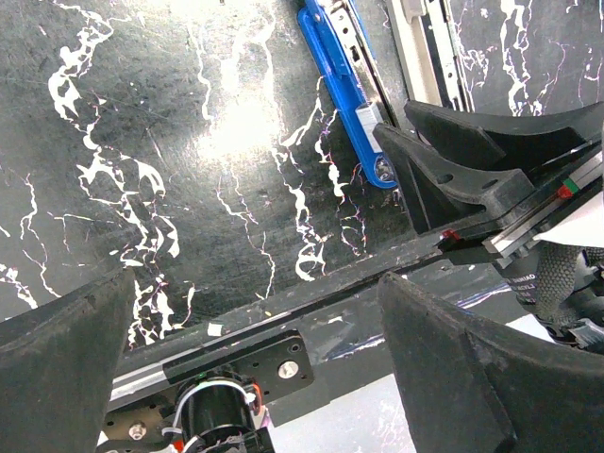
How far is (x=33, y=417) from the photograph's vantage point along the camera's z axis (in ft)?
0.260

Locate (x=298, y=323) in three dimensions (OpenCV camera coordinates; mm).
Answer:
(-4, 92, 388)

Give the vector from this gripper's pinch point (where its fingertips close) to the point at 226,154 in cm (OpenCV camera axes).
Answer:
(-3.7, -7.1, 14.5)

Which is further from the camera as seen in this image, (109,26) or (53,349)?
(109,26)

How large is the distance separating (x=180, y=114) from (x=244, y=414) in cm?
24.6

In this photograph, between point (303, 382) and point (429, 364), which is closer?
point (429, 364)

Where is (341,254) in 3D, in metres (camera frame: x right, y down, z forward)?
(0.033, 0.025, 0.366)

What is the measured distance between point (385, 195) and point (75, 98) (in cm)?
24.7

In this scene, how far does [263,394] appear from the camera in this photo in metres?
0.401

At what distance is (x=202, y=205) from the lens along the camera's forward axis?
11.90 inches

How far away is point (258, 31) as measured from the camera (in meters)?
0.268

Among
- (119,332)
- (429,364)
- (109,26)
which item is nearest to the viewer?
(429,364)

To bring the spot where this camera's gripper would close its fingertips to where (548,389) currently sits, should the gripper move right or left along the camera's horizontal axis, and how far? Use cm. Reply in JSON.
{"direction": "right", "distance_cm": 5.6}

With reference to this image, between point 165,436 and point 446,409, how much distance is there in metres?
0.362

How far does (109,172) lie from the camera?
0.268 metres

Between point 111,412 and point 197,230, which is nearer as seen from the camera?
point 197,230

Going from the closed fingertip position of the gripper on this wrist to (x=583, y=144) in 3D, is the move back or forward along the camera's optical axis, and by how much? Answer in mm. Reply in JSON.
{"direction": "forward", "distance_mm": 45}

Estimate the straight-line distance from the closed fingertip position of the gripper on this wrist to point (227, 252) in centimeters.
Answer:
18.3

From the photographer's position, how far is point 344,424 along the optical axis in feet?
1.518

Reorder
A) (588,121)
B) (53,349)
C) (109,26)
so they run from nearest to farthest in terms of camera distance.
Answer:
(53,349) < (588,121) < (109,26)

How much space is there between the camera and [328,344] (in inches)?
16.07

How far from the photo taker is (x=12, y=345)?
0.074 m

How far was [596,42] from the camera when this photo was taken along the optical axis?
1.210 ft

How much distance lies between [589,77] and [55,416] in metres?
0.459

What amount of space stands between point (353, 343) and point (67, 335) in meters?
0.354

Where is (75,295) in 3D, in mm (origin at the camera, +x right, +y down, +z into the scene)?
(-63, 19, 107)

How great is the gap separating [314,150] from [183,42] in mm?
121
